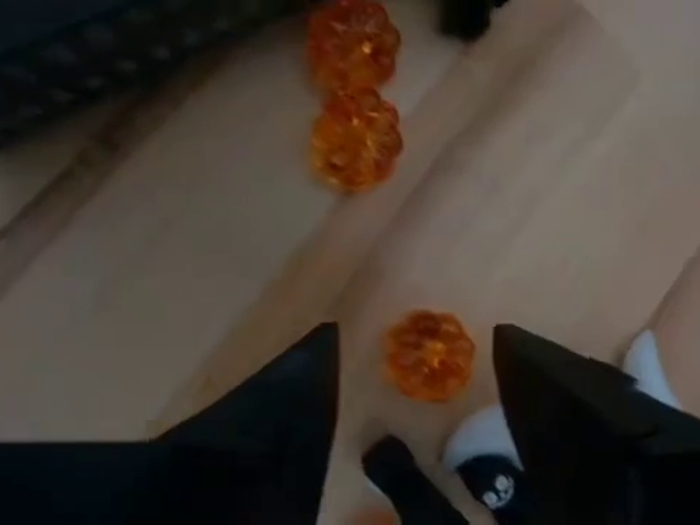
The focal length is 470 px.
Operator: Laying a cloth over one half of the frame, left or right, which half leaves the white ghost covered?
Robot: right
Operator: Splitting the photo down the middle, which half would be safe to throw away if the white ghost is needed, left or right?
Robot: left
